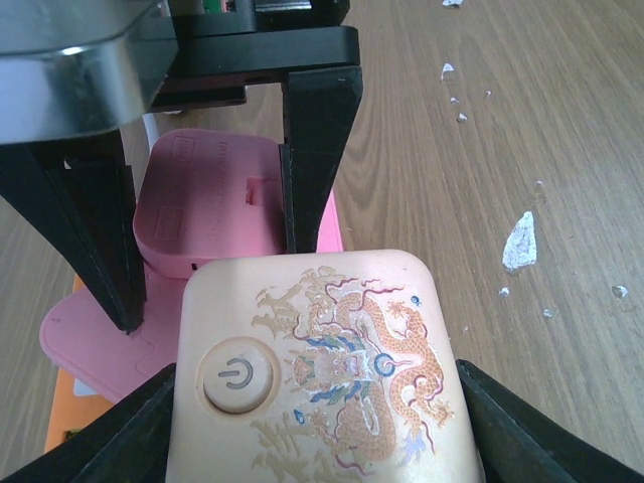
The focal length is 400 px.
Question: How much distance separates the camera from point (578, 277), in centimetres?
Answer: 15.9 centimetres

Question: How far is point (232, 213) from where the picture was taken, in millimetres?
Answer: 146 millimetres

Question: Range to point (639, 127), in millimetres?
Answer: 177 millimetres

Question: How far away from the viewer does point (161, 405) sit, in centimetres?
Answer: 7.6 centimetres

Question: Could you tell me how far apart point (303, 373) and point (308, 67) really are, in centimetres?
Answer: 7.2 centimetres

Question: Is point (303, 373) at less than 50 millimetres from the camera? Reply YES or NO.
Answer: NO

